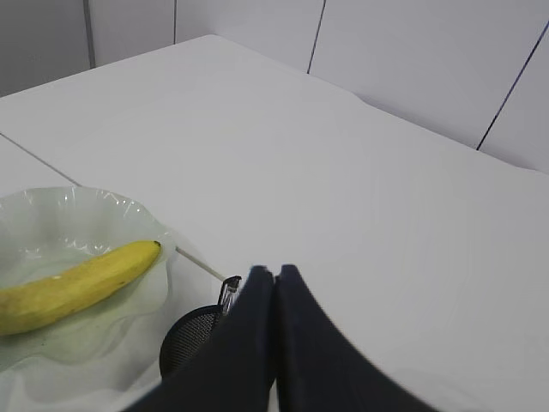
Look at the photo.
Q: Range to the surface at column 454, row 281? I need it in mm.
A: The surface at column 454, row 281 lies at roughly 543 millimetres from the camera.
Q: I want to know how far the surface at column 356, row 18 is from the camera. I need it in mm.
A: Judging by eye, the surface at column 356, row 18 is 867 millimetres from the camera.
Q: how far the surface at column 208, row 195 from the surface at column 532, row 233
I need it in mm.
A: The Euclidean distance from the surface at column 208, row 195 to the surface at column 532, row 233 measures 492 millimetres.
Q: Can you tell how far the surface at column 134, row 15 is from the camera? I need it in mm.
A: The z-distance from the camera to the surface at column 134, row 15 is 1216 millimetres.
Q: Is the surface at column 93, row 397 or is the surface at column 532, row 233 the farther one from the camera?
A: Between the surface at column 93, row 397 and the surface at column 532, row 233, the object deeper in the scene is the surface at column 532, row 233.
Q: Guess how far the surface at column 208, row 195 is from the lens. I need it in mm.
A: Along the camera's viewing axis, the surface at column 208, row 195 is 597 millimetres out.
Q: I'd like the distance from the camera to the surface at column 351, row 184. I need it in mm.
A: The surface at column 351, row 184 appears at a camera distance of 673 millimetres.
